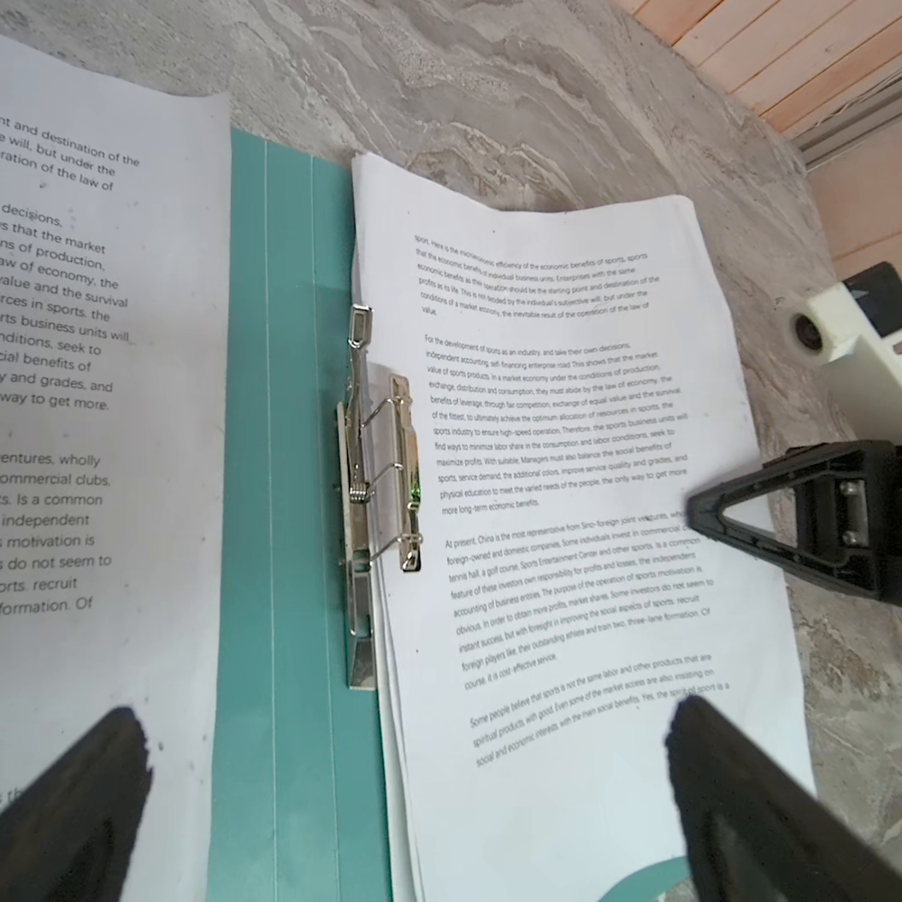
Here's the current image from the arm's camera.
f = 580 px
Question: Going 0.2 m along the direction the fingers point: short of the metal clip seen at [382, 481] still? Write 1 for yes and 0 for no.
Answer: 0

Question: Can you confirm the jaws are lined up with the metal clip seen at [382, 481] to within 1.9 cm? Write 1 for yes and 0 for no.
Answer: 0

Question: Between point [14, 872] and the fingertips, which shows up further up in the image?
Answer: the fingertips

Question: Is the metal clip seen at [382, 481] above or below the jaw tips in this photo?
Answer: above

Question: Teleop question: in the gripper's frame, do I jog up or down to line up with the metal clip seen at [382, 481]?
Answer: down

